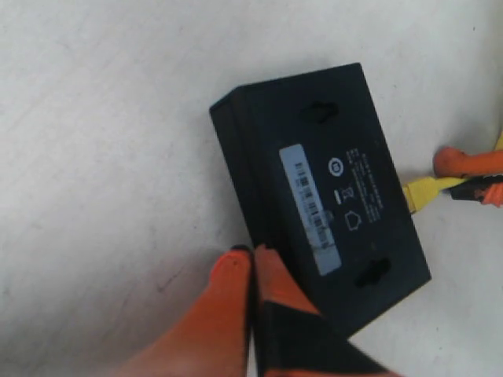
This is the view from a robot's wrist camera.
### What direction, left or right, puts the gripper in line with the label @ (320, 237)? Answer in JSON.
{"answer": "right"}

